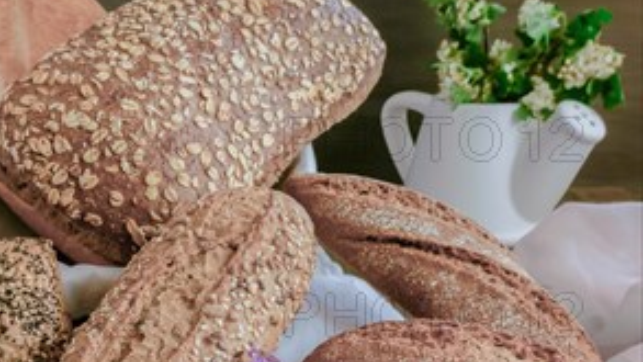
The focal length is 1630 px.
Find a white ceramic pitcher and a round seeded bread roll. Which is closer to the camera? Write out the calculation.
White ceramic pitcher: pixel (490, 156), depth ≈ 107.9 cm
Round seeded bread roll: pixel (178, 336), depth ≈ 73.1 cm
Comparison: 73.1 < 107.9
Answer: round seeded bread roll
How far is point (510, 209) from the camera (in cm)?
109.8
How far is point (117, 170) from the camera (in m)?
0.833
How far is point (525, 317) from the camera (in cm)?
79.5
